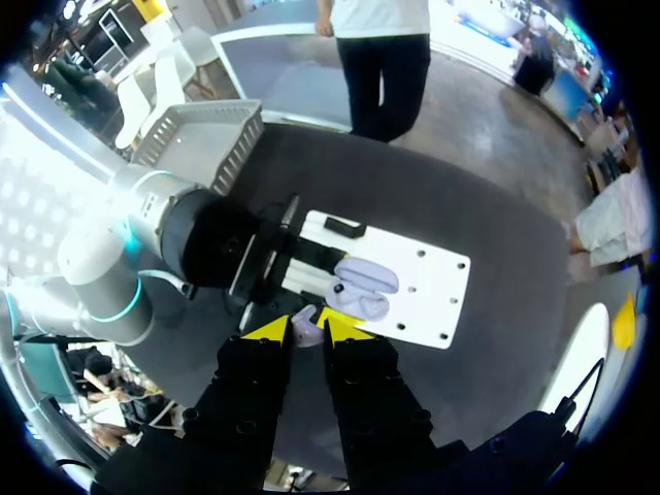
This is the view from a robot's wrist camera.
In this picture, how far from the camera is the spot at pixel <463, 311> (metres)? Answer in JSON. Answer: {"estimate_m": 0.292}
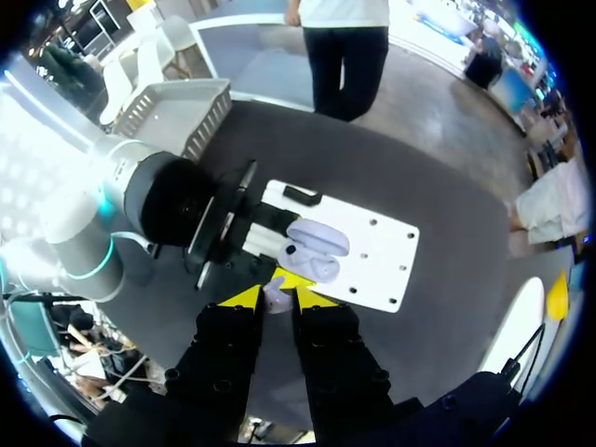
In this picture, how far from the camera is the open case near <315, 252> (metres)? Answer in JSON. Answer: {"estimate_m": 0.144}
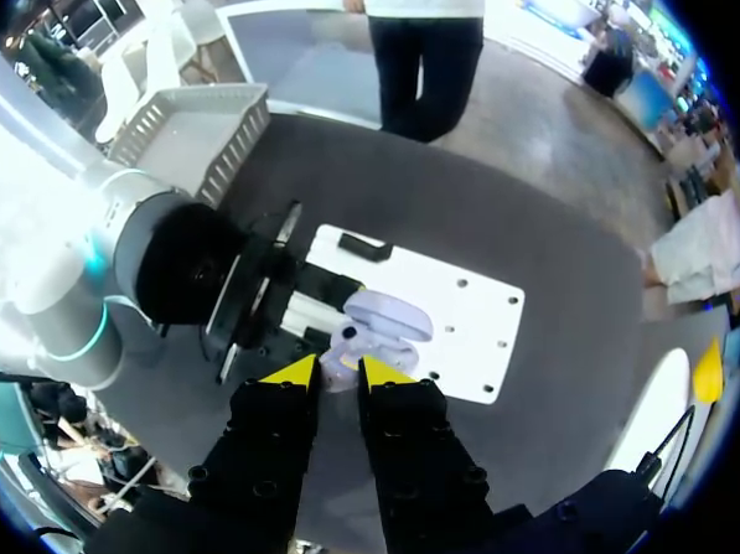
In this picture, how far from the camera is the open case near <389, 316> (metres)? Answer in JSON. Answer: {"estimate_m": 0.129}
